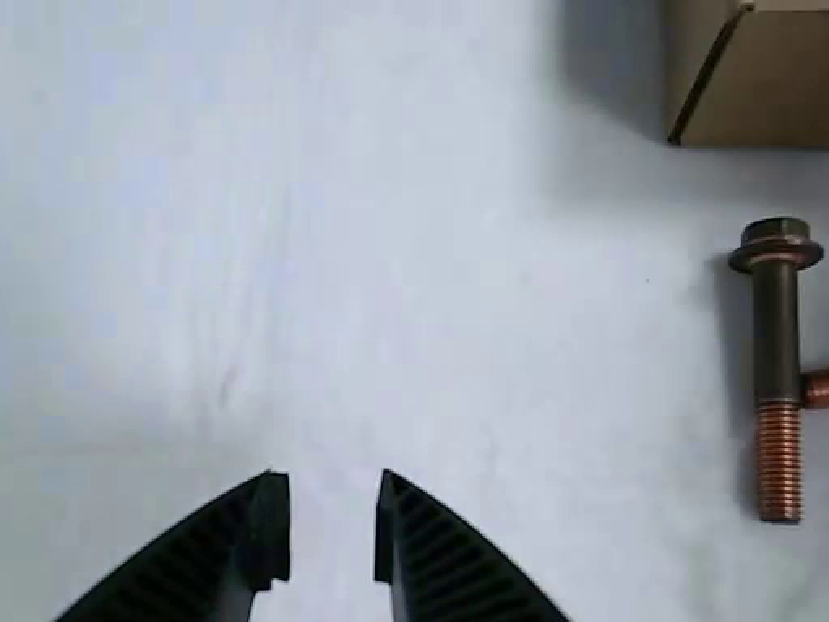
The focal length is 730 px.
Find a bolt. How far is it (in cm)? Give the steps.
Pixel: (776, 250)
Endpoints: (757, 504), (779, 218)
Apparent size = √((779 − 757)² + (504 − 218)²) = 287 px
Actual size ≈ 7.3 cm
Distance from the camera = focal length × actual size / apparent size = 730 × 7.3 / 287 = 18.6 cm
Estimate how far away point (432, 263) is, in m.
0.217
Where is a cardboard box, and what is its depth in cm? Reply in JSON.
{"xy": [755, 65], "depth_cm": 18.5}
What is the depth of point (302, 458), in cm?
20.4
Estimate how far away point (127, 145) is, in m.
0.248
